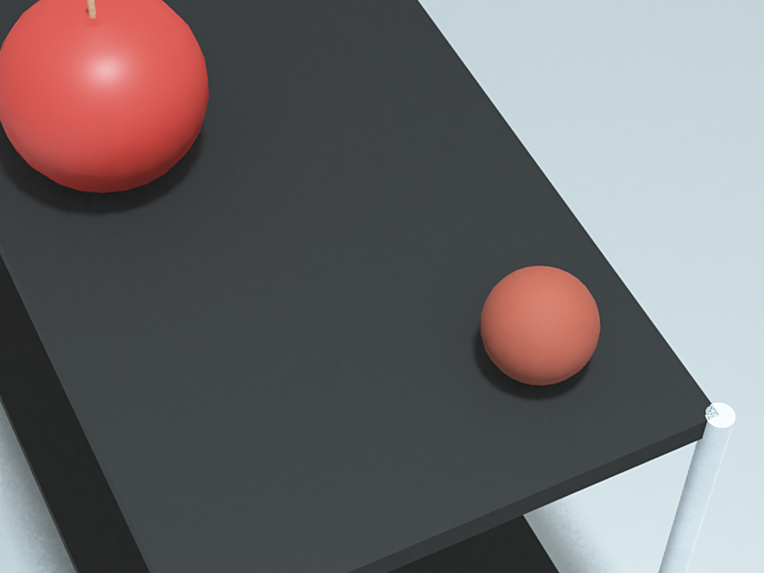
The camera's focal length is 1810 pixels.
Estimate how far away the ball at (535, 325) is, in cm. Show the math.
True span ≈ 3.9 cm
Opposite edges: (480, 325), (599, 325)
Span in pixels = 599 − 480 = 119 px
Depth = focal length × true span / span in pixels = 1810 × 3.9 / 119 = 59.3 cm
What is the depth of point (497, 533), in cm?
82.2
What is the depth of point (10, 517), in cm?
83.3
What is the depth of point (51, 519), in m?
0.833
